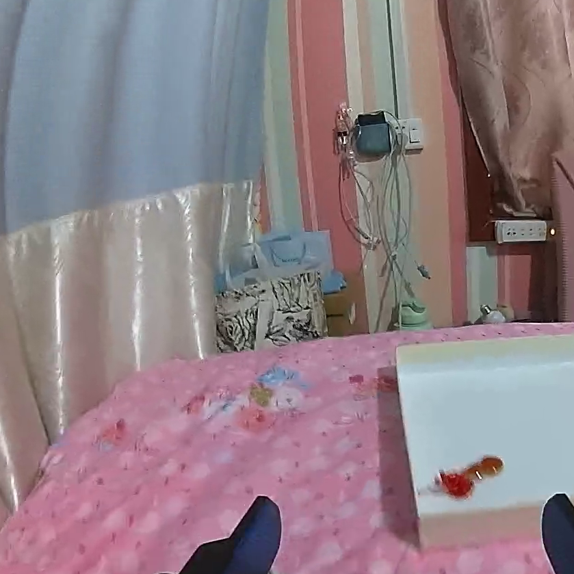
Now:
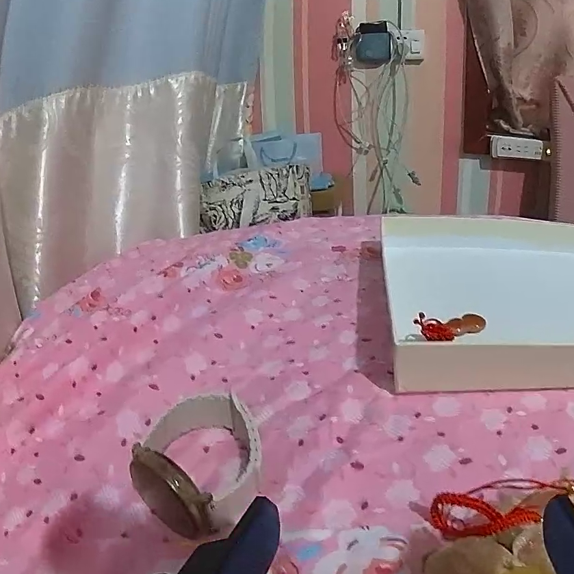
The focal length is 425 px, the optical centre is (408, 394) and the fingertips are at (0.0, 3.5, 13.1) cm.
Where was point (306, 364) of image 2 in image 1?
[335, 521]
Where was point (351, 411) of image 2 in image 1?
out of view
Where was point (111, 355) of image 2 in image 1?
[145, 506]
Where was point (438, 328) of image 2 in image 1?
[458, 480]
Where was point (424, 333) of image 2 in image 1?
[445, 489]
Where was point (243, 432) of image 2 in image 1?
out of view
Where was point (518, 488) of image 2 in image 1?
out of view
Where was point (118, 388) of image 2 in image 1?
[156, 540]
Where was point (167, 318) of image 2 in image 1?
[196, 465]
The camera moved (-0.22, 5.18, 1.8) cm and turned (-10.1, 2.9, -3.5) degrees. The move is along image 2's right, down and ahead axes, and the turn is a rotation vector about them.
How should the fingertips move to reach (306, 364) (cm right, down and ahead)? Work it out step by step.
Match in image 1: (335, 521)
Lens distortion: too large to triangulate
Estimated depth ≈ 26.0 cm
Right of the camera ≈ -6.4 cm
Down from the camera ≈ -1.9 cm
From the fingertips = (right, down, depth) − fingertips = (-6.4, -1.9, 26.0) − (0.0, 3.5, 13.1) = (-6.4, -5.4, 12.9) cm
If I closed now, would that point be between the fingertips? no
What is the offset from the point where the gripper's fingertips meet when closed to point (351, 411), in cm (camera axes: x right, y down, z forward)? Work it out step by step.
Match in image 1: out of view, so can't triangulate
Estimated depth ≈ 22.7 cm
Right of the camera = (x − centre x) × depth / focal length = (351 − 408) × 22.7 / 425 = -3.0 cm
Down from the camera = (y − centre y) × depth / focal length = (411 − 394) × 22.7 / 425 = 0.9 cm
From the fingertips = (right, down, depth) − fingertips = (-3.0, 0.9, 22.7) − (0.0, 3.5, 13.1) = (-3.0, -2.6, 9.6) cm
If I closed now, would that point be between the fingertips? no
